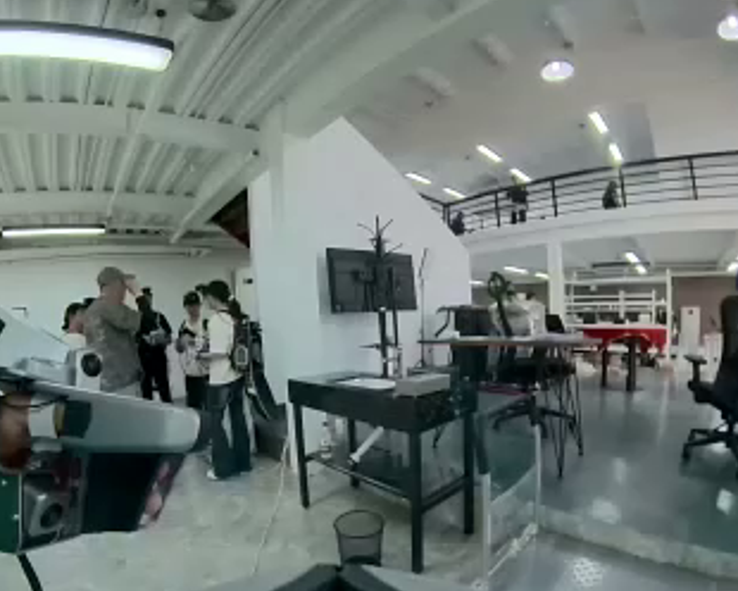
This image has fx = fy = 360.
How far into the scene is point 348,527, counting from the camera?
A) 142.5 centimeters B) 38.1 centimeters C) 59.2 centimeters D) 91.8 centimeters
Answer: A)
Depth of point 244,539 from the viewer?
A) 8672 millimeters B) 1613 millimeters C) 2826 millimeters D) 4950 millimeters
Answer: B)
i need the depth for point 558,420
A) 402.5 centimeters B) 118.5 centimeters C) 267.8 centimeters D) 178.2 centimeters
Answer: C)
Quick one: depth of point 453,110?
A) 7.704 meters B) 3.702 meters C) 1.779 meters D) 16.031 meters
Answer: A)
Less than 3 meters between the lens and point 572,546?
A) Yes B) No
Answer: A)
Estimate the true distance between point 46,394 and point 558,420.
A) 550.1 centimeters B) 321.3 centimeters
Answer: B)
